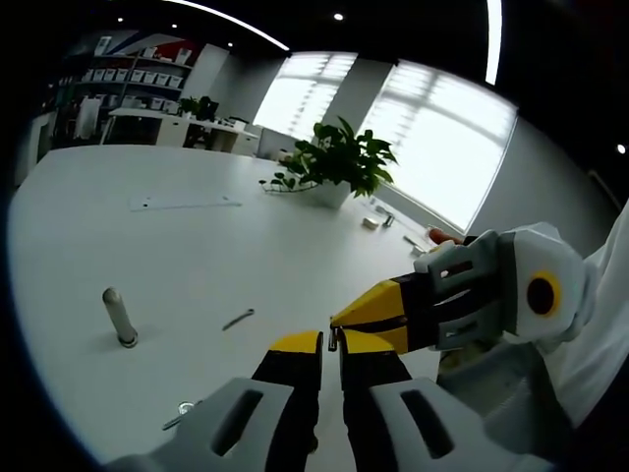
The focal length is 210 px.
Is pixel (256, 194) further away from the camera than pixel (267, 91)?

no

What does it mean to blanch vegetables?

Boil briefly, then chill in ice water

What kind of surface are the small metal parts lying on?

A smooth white tabletop

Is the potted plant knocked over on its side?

No, it's upright

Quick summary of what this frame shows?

Yellow-tipped grippers work over a white table with a metal pin standing upright, small metal parts lying around, and a leafy potted plant near bright windows.

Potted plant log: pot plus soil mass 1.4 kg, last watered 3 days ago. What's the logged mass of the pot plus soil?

1.4 kg

